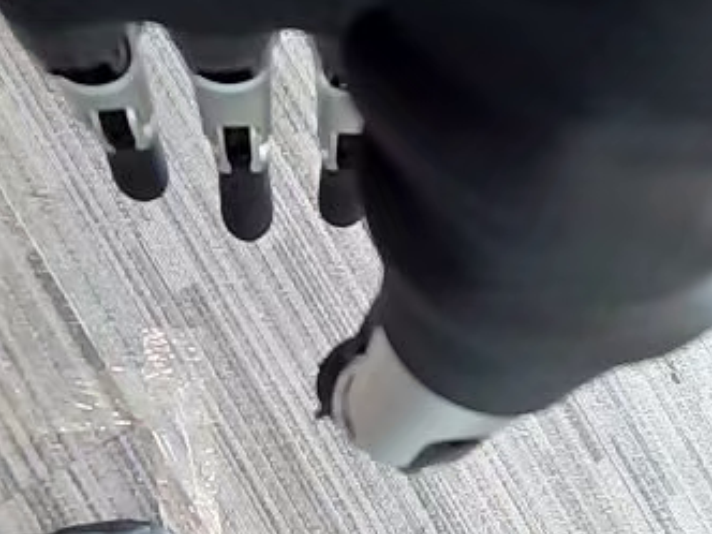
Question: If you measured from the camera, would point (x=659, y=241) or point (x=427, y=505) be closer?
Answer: point (x=659, y=241)

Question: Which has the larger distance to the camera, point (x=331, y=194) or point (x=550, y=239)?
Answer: point (x=331, y=194)

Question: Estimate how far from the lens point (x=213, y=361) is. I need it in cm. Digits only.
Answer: 62.6

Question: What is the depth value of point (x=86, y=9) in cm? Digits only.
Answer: 7.9

